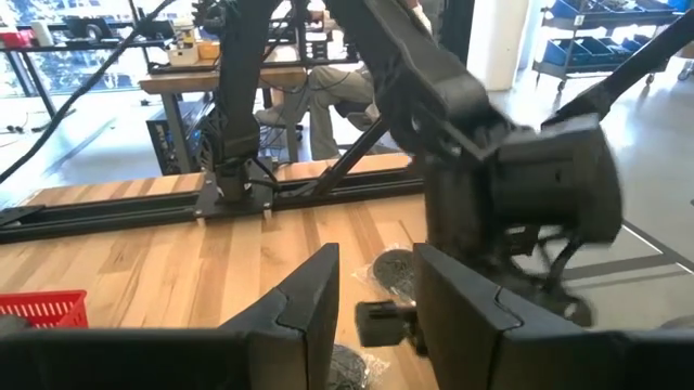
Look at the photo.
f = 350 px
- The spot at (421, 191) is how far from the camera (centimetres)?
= 63.3
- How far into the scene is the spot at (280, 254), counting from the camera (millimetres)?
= 499
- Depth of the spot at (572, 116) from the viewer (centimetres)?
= 21.5
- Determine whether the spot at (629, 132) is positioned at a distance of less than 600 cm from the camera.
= yes
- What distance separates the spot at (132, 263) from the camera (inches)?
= 19.3
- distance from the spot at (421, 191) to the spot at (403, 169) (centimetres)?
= 6.0
